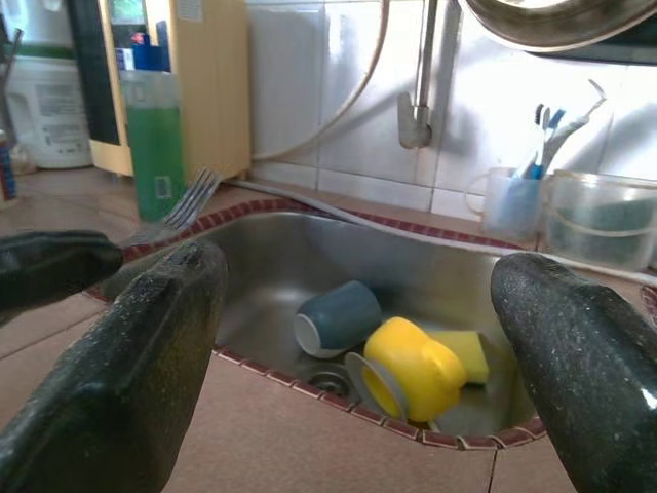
- Say how far the spot at [473, 475] is from the spot at [60, 58]. Report lengths in cm. Leave out the unit.
= 78.8
- Which would the camera see as farther away: the spot at [645, 149] or the spot at [300, 193]?
= spot at [300, 193]
- depth from camera for the spot at [536, 45]
Report lengths in cm. Leave out the unit.
= 44.5
- Pick the nearer of the spot at [541, 352] and the spot at [60, 58].
= spot at [541, 352]
- Estimate the camera's range to the spot at [473, 475]. Report lengths in cm. Leave out the unit.
= 19.9
